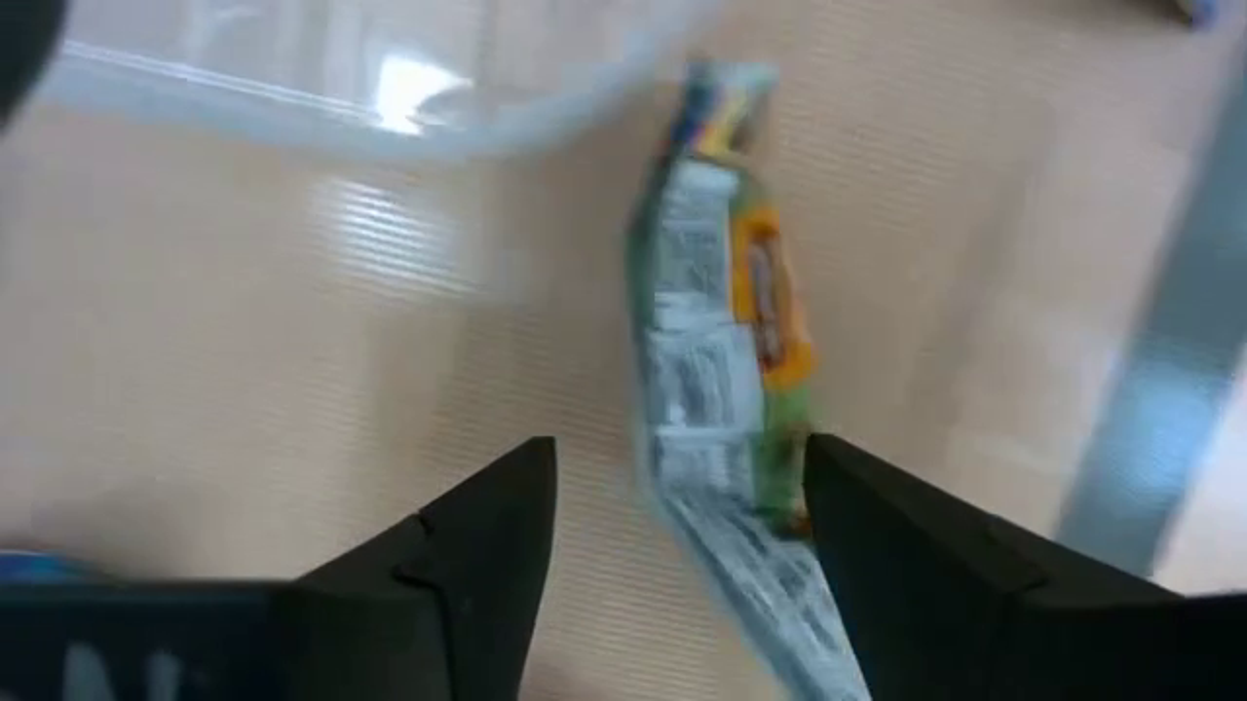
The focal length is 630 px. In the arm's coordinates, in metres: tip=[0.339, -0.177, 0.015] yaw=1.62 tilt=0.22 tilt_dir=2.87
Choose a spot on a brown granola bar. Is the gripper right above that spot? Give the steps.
Brown granola bar: at (719, 390)
Spot straight below the gripper: (686, 466)
Gap right in the image ≈ 0.005 m
Gap up in the image ≈ 0.014 m
Image right, in the arm's axes = (cos(yaw), sin(yaw)) = (cos(1.62), sin(1.62)) = (-0.049, 0.999)
Image up, in the arm's axes = (-sin(yaw), cos(yaw)) = (-0.999, -0.049)
Move = gap right × image right + gap up × image up = 0.005 × (-0.049, 0.999) + 0.014 × (-0.999, -0.049) = (-0.014, 0.004) m
Target = tip + move = (0.339, -0.177) + (-0.014, 0.004) = (0.325, -0.173) m
Length of the move = √((-0.014)² + 0.004²) = 0.015 m
Lined up (within 0.02 m)? 0.015 < 0.02, so yes
